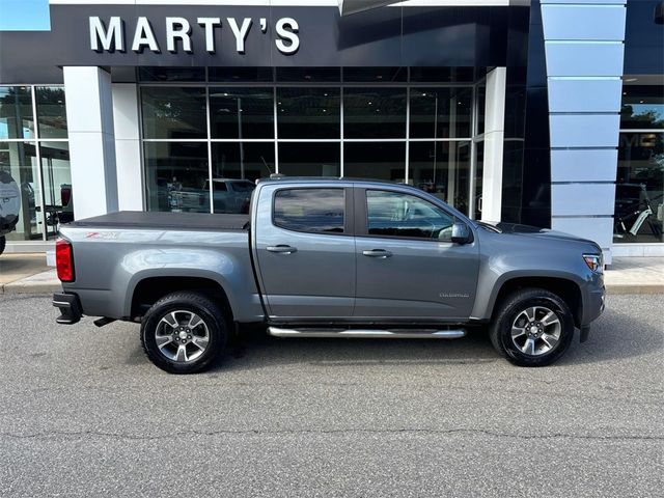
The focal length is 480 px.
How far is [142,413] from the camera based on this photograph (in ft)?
12.4

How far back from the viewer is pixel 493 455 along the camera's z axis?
3.17m

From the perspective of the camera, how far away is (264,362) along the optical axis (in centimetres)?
485

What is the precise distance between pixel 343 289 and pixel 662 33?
919cm

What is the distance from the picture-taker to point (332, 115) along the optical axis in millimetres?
11797

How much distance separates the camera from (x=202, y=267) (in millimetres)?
4445

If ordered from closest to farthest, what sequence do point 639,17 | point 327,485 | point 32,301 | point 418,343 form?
1. point 327,485
2. point 418,343
3. point 32,301
4. point 639,17

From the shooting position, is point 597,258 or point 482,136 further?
point 482,136

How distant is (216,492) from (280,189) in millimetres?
2831

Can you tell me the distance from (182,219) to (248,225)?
35.6 inches

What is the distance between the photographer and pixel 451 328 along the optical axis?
5199mm

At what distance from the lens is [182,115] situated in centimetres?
1176

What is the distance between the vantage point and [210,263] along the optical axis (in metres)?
4.46

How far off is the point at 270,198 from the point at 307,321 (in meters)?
1.27

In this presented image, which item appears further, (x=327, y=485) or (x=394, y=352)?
(x=394, y=352)

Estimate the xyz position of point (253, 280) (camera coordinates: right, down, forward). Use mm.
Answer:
(-749, 302, 4555)

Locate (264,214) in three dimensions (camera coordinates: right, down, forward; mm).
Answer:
(-663, -339, 4652)

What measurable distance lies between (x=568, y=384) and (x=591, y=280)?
41.5 inches

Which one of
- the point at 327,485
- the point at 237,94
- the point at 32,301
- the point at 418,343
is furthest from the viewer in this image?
the point at 237,94

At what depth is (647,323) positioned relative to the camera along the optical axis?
6195mm

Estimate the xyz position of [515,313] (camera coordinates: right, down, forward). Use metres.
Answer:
(1.77, 0.63, 4.61)

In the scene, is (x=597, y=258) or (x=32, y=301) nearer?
(x=597, y=258)

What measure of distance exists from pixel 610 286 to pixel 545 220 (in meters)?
1.82
